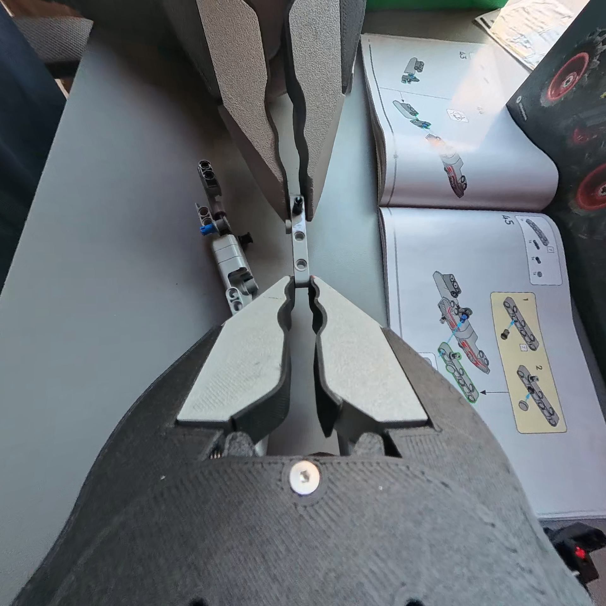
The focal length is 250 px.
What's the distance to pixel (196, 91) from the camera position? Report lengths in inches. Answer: 8.3 in.
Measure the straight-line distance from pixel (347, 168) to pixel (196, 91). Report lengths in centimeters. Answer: 14.3 cm.
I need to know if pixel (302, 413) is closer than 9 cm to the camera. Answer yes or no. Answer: No.
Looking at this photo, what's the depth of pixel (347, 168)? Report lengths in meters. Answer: 0.199 m.
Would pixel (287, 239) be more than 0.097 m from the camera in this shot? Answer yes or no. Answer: Yes.
